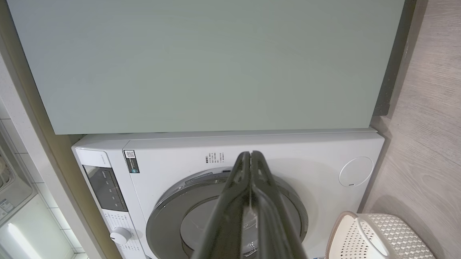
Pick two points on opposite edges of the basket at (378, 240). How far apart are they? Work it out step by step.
Real span ≈ 26.3 cm
Edges: (328, 240), (421, 240)
Span in pixels = 421 - 328 = 93 px
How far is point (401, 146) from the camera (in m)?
0.556
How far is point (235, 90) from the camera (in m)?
0.462
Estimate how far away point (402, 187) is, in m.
0.557
